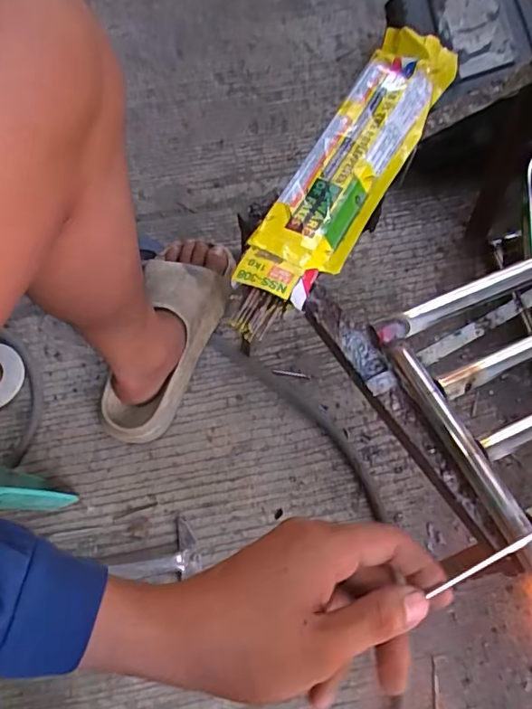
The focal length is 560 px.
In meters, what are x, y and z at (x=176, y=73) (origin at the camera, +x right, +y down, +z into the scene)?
(-0.163, -0.515, 1.021)

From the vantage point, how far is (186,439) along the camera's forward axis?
726mm

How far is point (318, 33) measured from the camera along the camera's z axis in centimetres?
105.5

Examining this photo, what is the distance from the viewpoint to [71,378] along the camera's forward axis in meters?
0.771

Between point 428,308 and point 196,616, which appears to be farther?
point 428,308

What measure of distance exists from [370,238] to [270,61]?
0.414 meters

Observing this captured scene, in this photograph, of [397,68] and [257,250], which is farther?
[397,68]

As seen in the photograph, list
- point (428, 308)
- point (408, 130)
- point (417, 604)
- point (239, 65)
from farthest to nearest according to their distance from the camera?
point (239, 65) > point (408, 130) > point (428, 308) > point (417, 604)

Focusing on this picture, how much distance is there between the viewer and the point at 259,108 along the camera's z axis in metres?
0.967

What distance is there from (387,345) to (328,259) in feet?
0.286

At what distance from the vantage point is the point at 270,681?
9.80 inches

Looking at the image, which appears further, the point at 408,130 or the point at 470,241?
the point at 470,241

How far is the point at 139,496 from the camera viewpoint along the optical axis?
0.695 m

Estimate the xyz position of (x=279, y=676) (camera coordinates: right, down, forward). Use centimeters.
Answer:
(0.6, 14.4, 24.9)

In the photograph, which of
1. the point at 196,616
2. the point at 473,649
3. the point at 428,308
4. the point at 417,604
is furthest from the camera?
the point at 473,649

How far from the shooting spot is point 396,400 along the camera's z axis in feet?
1.408

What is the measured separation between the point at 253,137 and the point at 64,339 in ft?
1.518

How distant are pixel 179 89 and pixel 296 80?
0.695 feet

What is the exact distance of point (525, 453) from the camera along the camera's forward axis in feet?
2.279

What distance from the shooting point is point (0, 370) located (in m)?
0.772

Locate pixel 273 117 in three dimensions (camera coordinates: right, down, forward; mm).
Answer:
(13, -405, 950)

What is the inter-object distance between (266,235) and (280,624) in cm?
30.1

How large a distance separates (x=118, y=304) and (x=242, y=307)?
10.3cm
